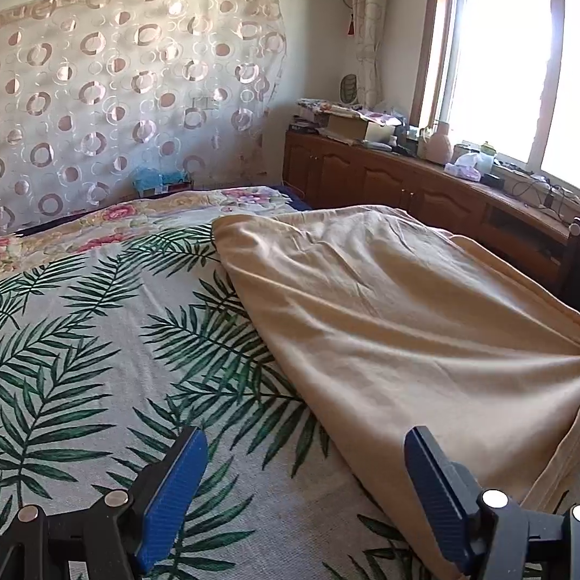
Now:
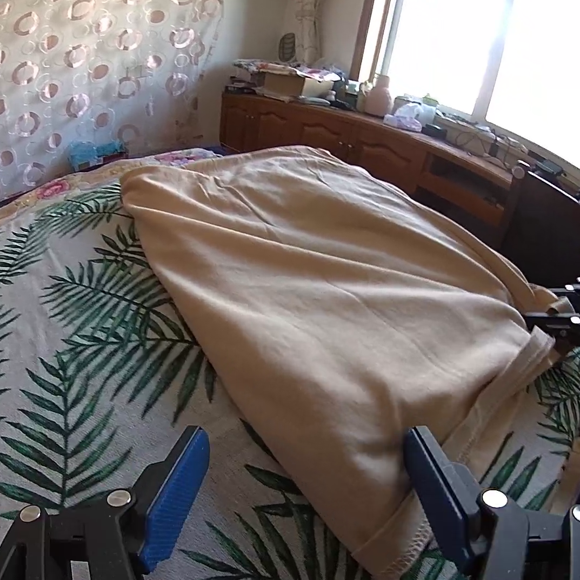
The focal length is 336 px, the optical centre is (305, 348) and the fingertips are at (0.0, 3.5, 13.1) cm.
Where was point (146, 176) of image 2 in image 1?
[241, 225]
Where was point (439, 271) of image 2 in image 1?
[515, 337]
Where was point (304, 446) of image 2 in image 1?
[397, 494]
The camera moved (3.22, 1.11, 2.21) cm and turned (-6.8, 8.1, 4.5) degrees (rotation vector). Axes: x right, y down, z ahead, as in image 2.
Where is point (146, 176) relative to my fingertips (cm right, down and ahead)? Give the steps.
Same point in image 1: (241, 225)
Lens distortion: too large to triangulate
Depth by eye ≈ 24.4 cm
Right of the camera ≈ -14.1 cm
Down from the camera ≈ -15.2 cm
From the fingertips = (right, down, depth) − fingertips = (-14.1, -15.2, 24.4) − (0.0, 3.5, 13.1) = (-14.1, -18.7, 11.3) cm
If I closed now, would that point be between the fingertips? no
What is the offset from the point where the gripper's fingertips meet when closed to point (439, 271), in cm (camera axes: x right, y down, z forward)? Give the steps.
Same point in image 1: (515, 337)
Lens distortion: too large to triangulate
Depth by eye ≈ 22.2 cm
Right of the camera ≈ 9.6 cm
Down from the camera ≈ -5.5 cm
From the fingertips = (right, down, depth) − fingertips = (9.6, -5.5, 22.2) − (0.0, 3.5, 13.1) = (9.6, -9.0, 9.1) cm
If I closed now, would that point be between the fingertips? no
